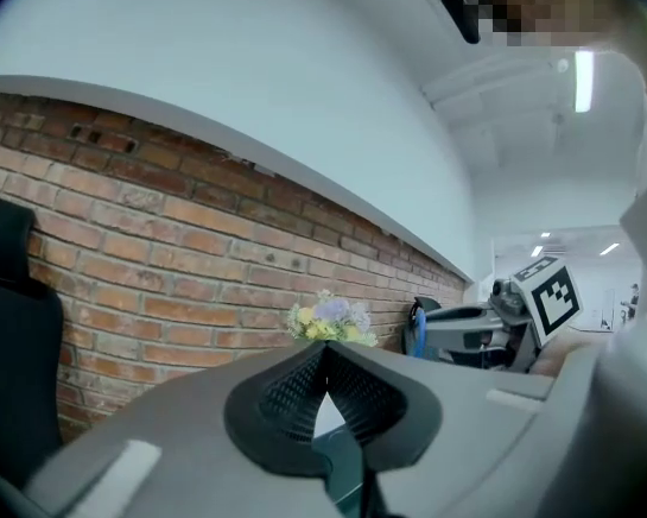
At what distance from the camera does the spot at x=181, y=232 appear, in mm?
355
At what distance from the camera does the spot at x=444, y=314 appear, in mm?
216
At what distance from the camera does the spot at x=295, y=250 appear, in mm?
544
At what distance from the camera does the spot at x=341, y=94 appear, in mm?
477
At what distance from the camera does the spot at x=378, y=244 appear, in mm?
799
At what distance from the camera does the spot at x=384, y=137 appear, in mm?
625
